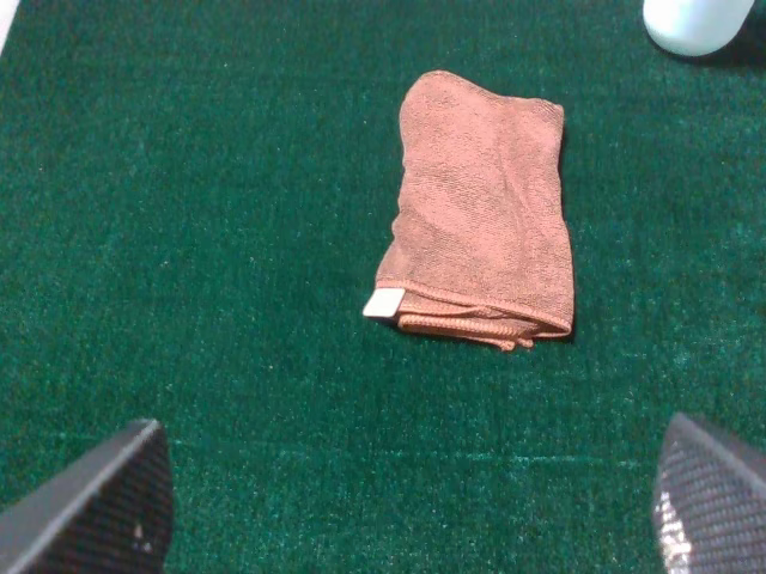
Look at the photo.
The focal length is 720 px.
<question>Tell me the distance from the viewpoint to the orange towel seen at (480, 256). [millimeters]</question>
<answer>Approximately 434 mm</answer>
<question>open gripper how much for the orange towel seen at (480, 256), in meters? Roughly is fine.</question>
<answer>Approximately 0.10 m</answer>
